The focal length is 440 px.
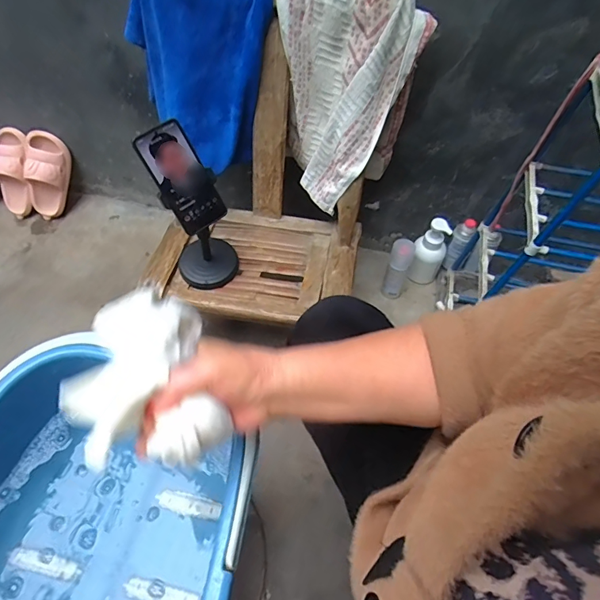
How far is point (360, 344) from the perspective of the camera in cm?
38.6

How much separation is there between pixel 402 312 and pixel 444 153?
1.253ft

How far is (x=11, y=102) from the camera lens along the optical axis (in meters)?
1.097

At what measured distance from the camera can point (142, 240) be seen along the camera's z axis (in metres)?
1.261

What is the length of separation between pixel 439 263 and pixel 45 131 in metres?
1.093

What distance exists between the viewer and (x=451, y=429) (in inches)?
15.00

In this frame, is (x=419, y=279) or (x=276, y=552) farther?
(x=419, y=279)

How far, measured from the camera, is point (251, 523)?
82.3cm

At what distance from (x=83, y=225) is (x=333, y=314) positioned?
102.6 cm

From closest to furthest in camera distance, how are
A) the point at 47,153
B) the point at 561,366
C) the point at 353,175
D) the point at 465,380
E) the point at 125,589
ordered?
the point at 561,366
the point at 465,380
the point at 125,589
the point at 353,175
the point at 47,153

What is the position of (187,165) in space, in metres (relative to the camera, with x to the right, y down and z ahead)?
(-0.172, -0.207, 0.660)

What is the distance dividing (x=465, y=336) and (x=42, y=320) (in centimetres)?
104.1

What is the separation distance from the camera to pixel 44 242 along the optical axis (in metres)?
1.219

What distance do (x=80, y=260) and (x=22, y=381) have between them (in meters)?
0.802

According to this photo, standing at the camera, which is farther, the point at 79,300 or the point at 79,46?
the point at 79,300

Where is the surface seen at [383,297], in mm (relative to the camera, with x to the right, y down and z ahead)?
(210, -7, 1098)

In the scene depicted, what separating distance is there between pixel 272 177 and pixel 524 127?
509 mm

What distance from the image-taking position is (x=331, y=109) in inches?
29.74

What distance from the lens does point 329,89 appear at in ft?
2.419

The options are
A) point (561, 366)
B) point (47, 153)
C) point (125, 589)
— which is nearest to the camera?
point (561, 366)

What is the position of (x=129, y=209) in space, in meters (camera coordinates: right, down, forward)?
(-0.517, -0.275, 1.310)

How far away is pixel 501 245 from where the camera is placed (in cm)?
109.9

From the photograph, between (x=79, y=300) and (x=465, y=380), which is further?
(x=79, y=300)
